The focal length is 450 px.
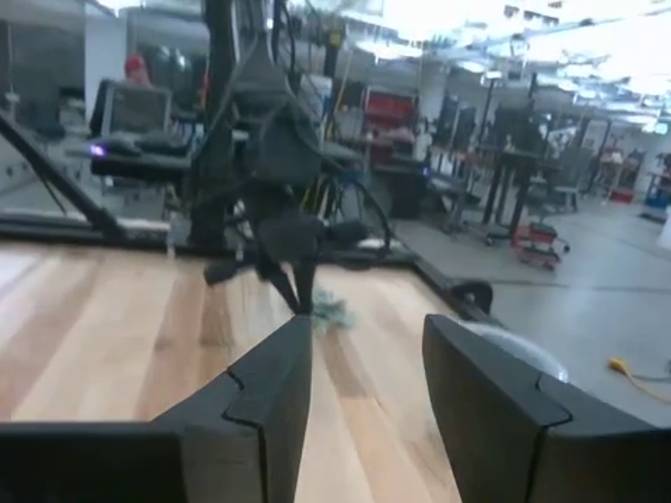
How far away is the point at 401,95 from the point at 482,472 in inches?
185.86

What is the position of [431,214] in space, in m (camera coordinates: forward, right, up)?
(4.882, 1.019, 0.396)

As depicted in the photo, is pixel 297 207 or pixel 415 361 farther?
pixel 415 361

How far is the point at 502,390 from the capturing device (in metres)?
0.07

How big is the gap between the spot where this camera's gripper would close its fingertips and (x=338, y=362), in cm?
38.6

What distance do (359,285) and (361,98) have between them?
4062 mm

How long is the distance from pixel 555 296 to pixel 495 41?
2.78 meters

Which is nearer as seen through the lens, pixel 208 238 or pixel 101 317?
pixel 101 317

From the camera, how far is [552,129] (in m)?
4.71

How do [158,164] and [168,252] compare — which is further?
[158,164]

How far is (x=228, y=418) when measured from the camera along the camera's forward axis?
0.196 ft

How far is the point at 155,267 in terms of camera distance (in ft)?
2.12

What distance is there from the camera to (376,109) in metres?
4.48

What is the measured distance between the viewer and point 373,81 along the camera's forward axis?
445.0 centimetres

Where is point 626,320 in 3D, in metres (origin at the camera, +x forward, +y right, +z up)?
(3.172, 2.023, -0.481)

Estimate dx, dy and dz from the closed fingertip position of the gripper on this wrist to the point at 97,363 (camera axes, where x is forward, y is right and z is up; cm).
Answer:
(30.1, -22.8, -8.5)

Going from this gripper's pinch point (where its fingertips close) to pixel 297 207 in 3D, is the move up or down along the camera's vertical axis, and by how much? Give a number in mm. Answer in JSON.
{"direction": "up", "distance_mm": 64}

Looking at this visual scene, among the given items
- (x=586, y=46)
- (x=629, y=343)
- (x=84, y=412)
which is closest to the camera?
(x=84, y=412)

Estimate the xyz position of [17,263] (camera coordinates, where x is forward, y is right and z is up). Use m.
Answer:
(0.582, -0.419, -0.016)

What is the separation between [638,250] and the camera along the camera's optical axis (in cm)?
494.2

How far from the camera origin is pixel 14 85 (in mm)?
3797

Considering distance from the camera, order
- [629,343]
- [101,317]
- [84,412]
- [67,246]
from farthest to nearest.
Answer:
[629,343]
[67,246]
[101,317]
[84,412]

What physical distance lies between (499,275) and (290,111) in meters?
3.57

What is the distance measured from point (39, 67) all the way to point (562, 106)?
4953 millimetres

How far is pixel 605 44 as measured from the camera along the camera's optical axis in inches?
179.77

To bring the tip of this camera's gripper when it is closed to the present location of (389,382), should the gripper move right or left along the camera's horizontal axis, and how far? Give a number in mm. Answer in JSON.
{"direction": "right", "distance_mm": 46}

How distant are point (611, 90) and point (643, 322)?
2672 mm
